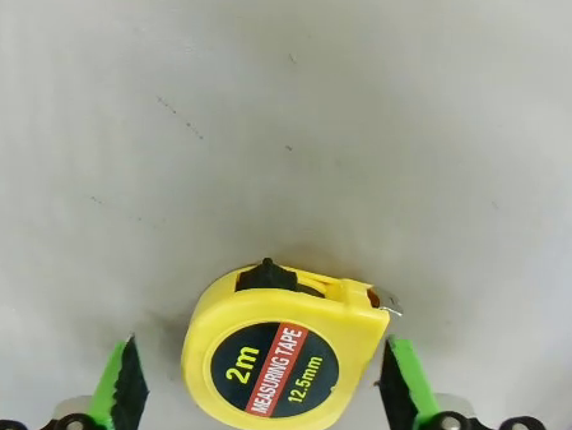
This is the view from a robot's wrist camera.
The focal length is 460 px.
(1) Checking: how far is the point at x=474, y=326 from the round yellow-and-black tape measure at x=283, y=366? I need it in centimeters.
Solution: about 7.7 centimeters
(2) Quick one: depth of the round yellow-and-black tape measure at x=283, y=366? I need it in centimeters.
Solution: about 13.4 centimeters
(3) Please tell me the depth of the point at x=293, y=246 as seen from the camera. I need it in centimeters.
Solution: about 14.4 centimeters
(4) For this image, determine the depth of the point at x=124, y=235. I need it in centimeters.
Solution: about 14.0 centimeters
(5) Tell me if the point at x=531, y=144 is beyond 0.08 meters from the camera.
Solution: yes
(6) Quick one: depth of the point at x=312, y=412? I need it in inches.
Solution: about 5.6 inches
